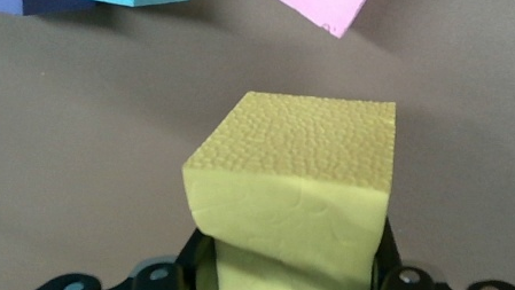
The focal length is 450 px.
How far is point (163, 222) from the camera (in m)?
0.30
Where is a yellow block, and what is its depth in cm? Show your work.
Position in the image: (288, 183)
Endpoints: (193, 213), (382, 228)
Size in the image = sqrt((382 - 193)**2 + (228 - 213)**2) = 190 px
True size ~ 5.6 cm
Depth = focal length * true size / size in the image = 450 * 5.6 / 190 = 13.3 cm
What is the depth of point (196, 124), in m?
0.28
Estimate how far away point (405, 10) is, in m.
0.25
